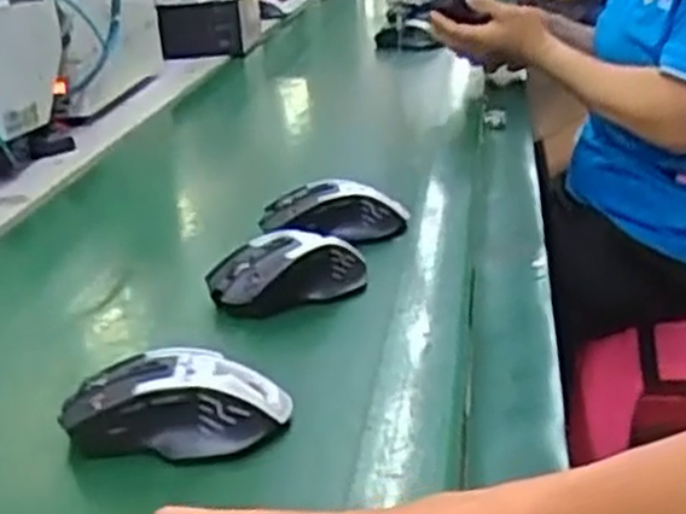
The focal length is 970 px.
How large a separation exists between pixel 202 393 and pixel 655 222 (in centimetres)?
82.4

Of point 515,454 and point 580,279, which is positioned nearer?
point 515,454

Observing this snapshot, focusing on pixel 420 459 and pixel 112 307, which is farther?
pixel 112 307

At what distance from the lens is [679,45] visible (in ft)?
3.55

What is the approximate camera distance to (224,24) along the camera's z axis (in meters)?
1.54

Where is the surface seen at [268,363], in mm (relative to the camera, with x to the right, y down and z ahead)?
(-48, 70, 625)

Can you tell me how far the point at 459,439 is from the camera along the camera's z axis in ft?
1.60

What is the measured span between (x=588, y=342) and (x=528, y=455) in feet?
2.45

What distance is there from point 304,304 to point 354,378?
0.06 meters

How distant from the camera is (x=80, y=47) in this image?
1149 millimetres

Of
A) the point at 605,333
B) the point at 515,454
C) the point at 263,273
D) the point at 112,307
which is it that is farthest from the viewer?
the point at 605,333

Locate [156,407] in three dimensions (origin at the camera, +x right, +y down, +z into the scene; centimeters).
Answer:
(-9.3, 7.5, 48.0)

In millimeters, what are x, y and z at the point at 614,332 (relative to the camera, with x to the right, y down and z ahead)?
(334, 94, 1189)

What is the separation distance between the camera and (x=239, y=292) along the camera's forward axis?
64.3cm

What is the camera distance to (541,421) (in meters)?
0.49

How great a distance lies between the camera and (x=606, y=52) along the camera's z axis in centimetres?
119.9

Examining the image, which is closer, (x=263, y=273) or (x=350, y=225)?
(x=263, y=273)

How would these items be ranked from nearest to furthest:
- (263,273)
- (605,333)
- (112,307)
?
(263,273) < (112,307) < (605,333)

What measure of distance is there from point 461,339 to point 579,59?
718 mm

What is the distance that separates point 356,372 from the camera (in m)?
0.64

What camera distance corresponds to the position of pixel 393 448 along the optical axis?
492mm

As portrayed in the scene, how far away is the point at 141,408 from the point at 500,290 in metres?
0.29

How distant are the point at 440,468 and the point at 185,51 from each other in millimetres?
1178
